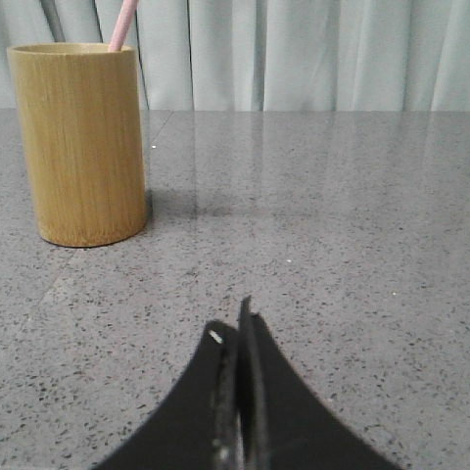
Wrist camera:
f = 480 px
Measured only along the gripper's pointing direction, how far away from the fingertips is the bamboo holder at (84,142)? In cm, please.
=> About 21.2 cm.
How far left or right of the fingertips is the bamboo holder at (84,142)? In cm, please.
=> Left by 9.6 cm.
